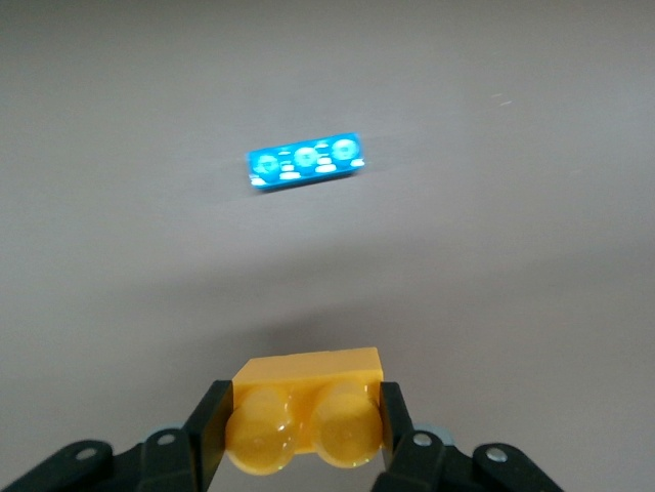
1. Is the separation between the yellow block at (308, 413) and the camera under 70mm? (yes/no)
no
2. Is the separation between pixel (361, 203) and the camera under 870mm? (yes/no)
yes
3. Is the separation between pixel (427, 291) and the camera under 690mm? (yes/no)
yes
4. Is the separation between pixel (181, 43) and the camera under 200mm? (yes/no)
no
